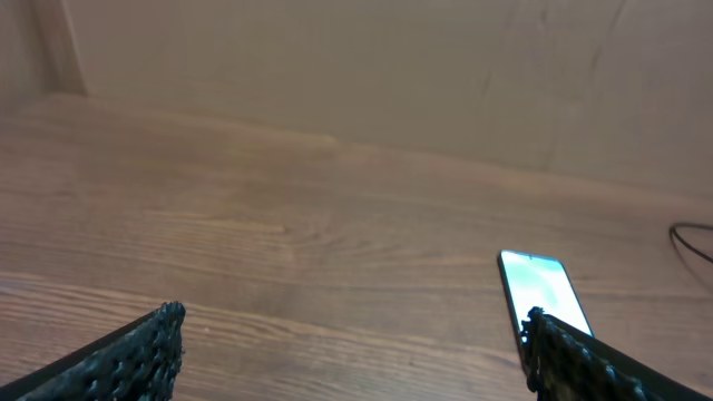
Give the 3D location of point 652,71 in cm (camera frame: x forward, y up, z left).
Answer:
(53.0, 19.1, -43.6)

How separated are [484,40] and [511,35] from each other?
3.9 cm

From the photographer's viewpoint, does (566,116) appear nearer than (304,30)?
No

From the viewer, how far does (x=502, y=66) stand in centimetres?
54.3

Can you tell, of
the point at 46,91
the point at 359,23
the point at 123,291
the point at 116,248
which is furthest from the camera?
the point at 46,91

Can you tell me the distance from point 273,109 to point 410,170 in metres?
0.25

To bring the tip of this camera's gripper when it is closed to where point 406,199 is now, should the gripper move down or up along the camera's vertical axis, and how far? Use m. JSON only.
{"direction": "up", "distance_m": 0.035}

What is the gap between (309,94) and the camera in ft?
1.94

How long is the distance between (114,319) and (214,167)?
249 millimetres

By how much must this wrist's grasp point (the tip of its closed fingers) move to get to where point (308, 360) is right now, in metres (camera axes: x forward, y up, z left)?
(0.203, -0.098, 0.040)

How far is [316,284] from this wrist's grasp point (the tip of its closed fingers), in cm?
27.4

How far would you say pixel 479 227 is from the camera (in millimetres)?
471

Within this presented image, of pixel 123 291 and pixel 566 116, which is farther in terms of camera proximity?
pixel 566 116

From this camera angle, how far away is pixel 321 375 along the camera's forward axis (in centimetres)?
28.9

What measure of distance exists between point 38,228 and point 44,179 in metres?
0.10

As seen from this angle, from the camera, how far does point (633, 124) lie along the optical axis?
1.890 ft

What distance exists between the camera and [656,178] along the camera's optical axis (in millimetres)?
627

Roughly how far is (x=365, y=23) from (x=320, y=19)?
0.07 m

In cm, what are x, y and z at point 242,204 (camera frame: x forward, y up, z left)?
(44.7, -0.4, 14.2)

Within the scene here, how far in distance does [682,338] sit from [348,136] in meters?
0.50

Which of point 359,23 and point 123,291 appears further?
point 359,23

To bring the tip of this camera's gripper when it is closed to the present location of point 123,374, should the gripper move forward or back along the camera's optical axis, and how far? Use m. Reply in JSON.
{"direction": "back", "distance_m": 0.020}

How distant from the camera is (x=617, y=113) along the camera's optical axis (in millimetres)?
569

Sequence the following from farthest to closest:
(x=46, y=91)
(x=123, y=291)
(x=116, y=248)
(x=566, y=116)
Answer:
(x=46, y=91)
(x=566, y=116)
(x=116, y=248)
(x=123, y=291)

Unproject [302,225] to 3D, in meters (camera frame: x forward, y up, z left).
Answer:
(0.431, -0.029, 0.066)

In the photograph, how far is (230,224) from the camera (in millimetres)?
417

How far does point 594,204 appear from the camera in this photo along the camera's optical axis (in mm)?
555
